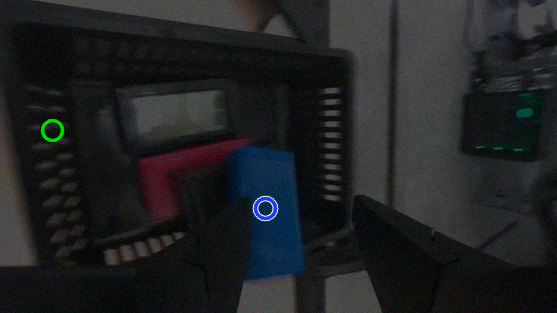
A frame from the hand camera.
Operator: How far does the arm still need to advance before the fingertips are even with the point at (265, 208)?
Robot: The gripper's remaining advance to be level with the point at (265, 208) is 0.021 meters.
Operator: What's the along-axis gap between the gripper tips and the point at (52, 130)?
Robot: The approach depth from the fingertips to the point at (52, 130) is about 0.010 meters.
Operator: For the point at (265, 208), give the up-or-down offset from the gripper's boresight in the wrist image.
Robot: According to the wrist camera, the point at (265, 208) sits relative to the claw's center line at 0.012 meters down.
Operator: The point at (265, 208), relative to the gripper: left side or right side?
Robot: Horizontally, the point at (265, 208) is offset from the gripper to the left.
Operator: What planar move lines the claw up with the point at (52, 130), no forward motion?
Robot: Aligning the claw with the point at (52, 130) in the gripper frame takes 0.100 meters to the left and 0.028 meters up.
